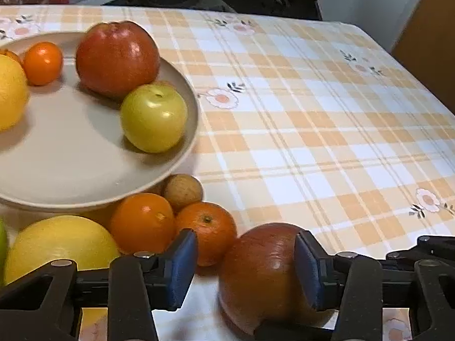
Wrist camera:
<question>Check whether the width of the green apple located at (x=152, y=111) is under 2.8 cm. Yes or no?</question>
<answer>No</answer>
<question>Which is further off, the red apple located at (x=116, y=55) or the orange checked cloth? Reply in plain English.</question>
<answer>The orange checked cloth is more distant.</answer>
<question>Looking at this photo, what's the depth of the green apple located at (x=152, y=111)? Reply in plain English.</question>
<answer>About 24.2 cm.</answer>
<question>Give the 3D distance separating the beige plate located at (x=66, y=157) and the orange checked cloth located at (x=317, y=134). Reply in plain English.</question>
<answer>Roughly 22.1 cm.</answer>
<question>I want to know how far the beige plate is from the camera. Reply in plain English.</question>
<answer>It's 23.9 cm away.</answer>
